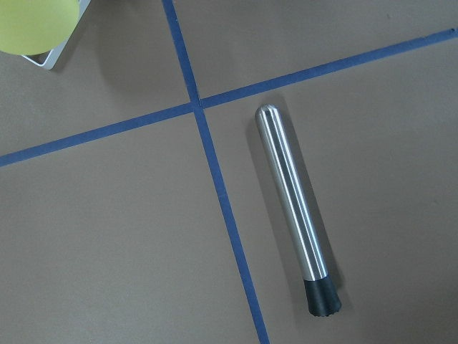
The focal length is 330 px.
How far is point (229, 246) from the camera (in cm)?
33.8
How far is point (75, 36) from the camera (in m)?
0.323
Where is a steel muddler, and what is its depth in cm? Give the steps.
Pixel: (298, 215)
Edge pixels: (261, 107), (327, 315)
Span in the image = sqrt((327 - 261)^2 + (315 - 107)^2) = 218 px
Real span ≈ 21.0 cm
Depth = focal length * real span / span in the image = 330 * 21.0 / 218 = 31.8 cm
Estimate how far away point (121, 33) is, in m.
0.323
